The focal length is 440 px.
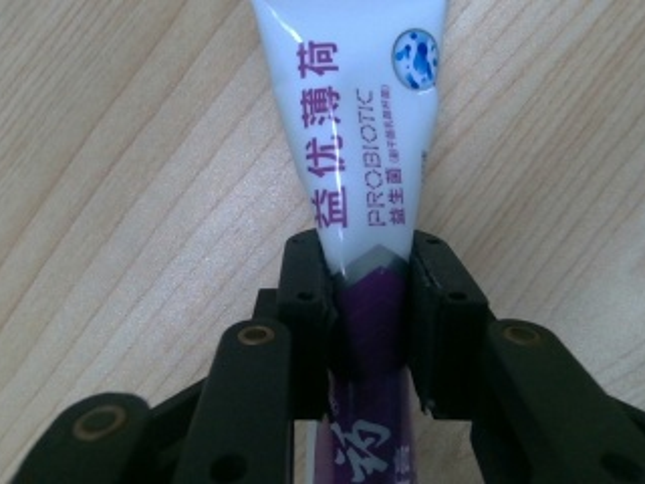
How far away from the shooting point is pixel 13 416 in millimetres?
130

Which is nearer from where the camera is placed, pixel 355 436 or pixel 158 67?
pixel 355 436

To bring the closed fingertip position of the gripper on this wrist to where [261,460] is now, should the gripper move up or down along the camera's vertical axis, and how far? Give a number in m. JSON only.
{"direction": "down", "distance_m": 0.016}

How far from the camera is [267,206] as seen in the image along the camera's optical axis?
115mm

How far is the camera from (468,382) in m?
0.076

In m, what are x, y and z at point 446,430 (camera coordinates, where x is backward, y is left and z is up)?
(-0.108, -0.031, -0.047)

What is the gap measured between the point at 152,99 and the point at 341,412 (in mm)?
91

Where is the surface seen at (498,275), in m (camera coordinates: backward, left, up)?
(-0.111, -0.045, -0.008)

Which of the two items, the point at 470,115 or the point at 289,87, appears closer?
the point at 289,87

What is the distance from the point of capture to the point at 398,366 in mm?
86

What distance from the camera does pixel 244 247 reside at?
0.117m

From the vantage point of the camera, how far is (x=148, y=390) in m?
0.125

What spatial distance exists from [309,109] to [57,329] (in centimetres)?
9.9

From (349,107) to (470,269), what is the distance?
5.4 centimetres

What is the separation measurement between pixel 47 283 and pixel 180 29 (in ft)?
0.263

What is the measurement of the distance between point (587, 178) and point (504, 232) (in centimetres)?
2.3

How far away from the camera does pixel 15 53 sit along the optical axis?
0.117 meters

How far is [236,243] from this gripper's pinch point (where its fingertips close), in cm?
3.2

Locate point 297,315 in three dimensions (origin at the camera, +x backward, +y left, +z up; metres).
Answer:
(-0.075, 0.004, -0.013)

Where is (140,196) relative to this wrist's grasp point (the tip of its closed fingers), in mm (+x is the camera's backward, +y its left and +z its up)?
(-5, 58, 20)

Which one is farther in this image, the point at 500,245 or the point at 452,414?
the point at 500,245

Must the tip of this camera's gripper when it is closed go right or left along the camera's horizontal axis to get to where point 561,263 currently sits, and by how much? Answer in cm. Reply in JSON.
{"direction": "right", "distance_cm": 5.2}

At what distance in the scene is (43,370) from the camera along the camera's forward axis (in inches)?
5.02

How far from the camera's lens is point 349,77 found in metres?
0.083

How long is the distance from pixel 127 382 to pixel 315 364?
75mm
